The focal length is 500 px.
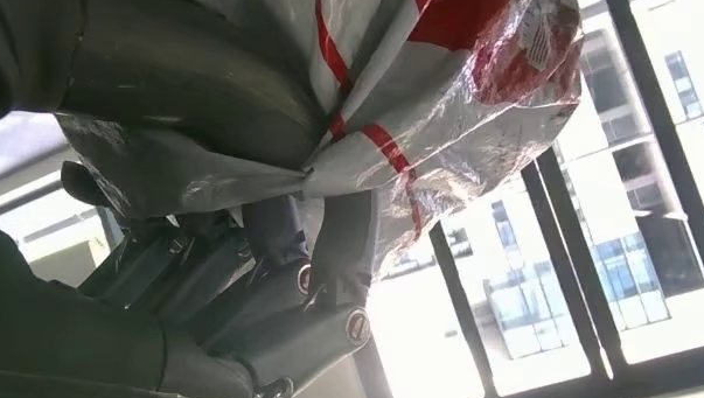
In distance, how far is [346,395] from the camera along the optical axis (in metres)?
2.429

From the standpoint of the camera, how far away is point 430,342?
2395mm

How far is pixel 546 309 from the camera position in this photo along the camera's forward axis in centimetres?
220.7

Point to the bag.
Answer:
[417,78]

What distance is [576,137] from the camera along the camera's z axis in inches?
87.22

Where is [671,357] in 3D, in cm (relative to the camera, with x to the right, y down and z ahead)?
(130.3, 64.9, 207.3)

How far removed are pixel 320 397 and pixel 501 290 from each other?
1027mm

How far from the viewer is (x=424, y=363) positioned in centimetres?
239.4

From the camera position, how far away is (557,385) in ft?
7.154

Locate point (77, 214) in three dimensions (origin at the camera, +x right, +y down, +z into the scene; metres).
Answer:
(-1.633, 0.089, 2.896)

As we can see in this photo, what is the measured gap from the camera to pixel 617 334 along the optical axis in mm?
2119

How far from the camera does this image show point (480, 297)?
2.288m
